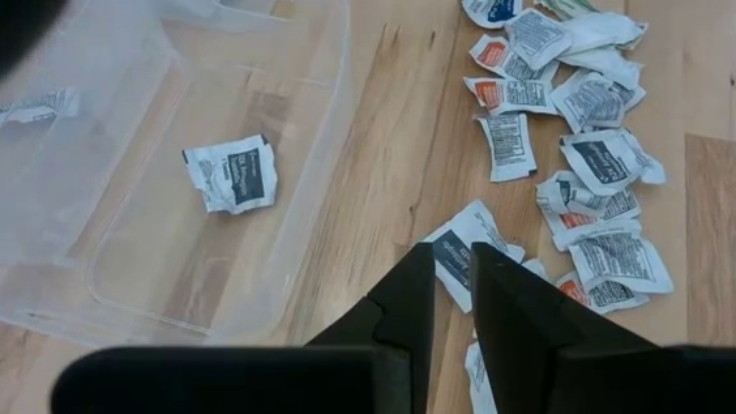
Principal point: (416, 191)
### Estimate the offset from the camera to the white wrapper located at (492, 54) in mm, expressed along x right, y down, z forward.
(55, -98, 302)

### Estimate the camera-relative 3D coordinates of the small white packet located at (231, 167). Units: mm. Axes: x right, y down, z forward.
(-115, -14, 265)

